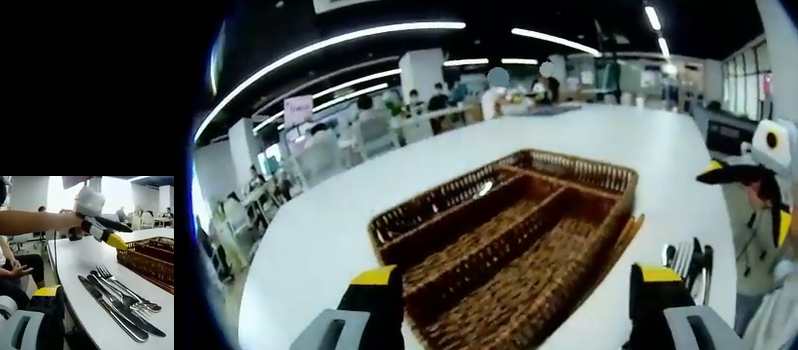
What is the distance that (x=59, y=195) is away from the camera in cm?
379.4

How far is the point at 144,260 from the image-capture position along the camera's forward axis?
277mm

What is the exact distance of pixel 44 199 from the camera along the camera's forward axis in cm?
380.8

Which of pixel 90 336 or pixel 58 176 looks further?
pixel 58 176

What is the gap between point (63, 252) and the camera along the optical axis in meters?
0.53

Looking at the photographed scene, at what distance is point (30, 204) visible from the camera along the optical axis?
3.73 m

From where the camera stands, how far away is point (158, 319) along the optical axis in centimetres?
15.1

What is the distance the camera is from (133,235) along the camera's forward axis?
0.79m

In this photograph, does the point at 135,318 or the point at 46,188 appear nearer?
the point at 135,318

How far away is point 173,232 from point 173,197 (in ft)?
16.99

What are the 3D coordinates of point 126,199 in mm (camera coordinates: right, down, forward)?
(1588, -2724, 4526)

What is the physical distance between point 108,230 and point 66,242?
47.2 centimetres

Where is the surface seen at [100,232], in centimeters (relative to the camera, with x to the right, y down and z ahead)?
(3.0, -7.0, 27.7)

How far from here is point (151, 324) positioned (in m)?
0.15

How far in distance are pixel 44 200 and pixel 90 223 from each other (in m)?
4.37

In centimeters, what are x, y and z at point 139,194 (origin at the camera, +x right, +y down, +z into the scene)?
(227.9, -311.1, 455.7)

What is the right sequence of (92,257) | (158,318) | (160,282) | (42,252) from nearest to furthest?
(158,318)
(160,282)
(92,257)
(42,252)

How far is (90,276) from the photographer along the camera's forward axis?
31.4 centimetres

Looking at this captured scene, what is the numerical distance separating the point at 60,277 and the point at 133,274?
19.2cm

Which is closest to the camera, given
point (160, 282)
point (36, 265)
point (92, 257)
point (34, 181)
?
point (160, 282)

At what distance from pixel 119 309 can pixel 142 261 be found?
0.497 ft

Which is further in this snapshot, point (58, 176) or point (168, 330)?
point (58, 176)

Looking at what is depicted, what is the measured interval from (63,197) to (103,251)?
4075 millimetres
